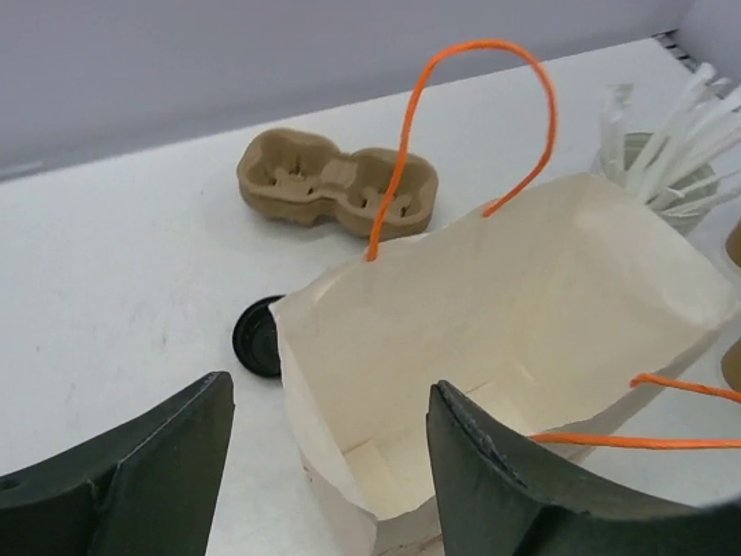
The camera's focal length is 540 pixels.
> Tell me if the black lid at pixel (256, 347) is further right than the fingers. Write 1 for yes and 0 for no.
0
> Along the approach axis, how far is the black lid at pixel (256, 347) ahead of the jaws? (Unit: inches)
9.7 in
